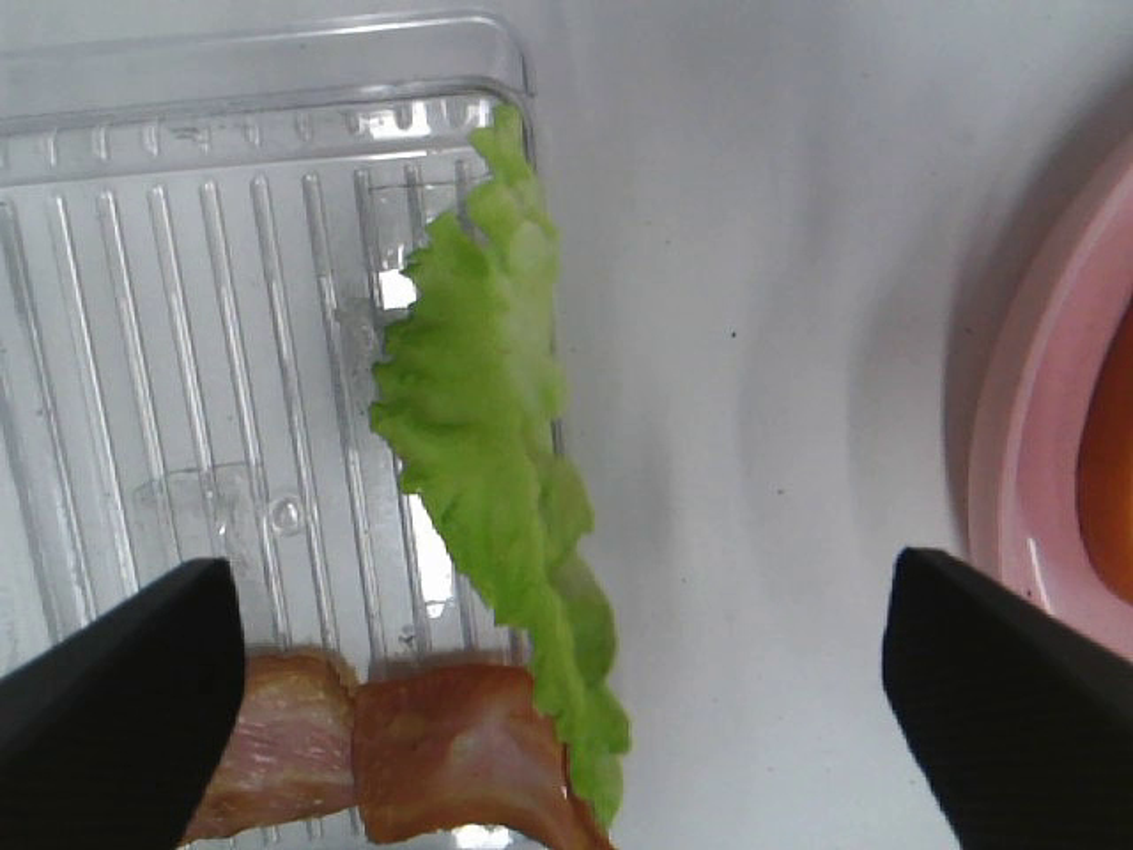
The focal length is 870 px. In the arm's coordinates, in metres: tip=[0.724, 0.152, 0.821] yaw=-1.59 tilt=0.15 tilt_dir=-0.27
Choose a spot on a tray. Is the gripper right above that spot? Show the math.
Tray: at (177, 353)
Going straight down, the gripper lands at: (542, 441)
Offset right in the picture ~ -0.082 m
Offset up in the picture ~ 0.018 m
Picture right, in the arm's axes = (cos(yaw), sin(yaw)) = (cos(-1.59), sin(-1.59)) = (-0.019, -1.000)
Picture up, in the arm's axes = (-sin(yaw), cos(yaw)) = (1.000, -0.019)
Move = offset right * picture right + offset up * picture up = -0.082 * (-0.019, -1.000) + 0.018 * (1.000, -0.019) = (0.020, 0.082) m
New position = tip + move = (0.724, 0.152) + (0.020, 0.082) = (0.744, 0.234) m
Distance to move = sqrt(0.020**2 + 0.082**2) = 0.084 m
Lined up (within 0.02 m)? 0.084 >= 0.02, so no
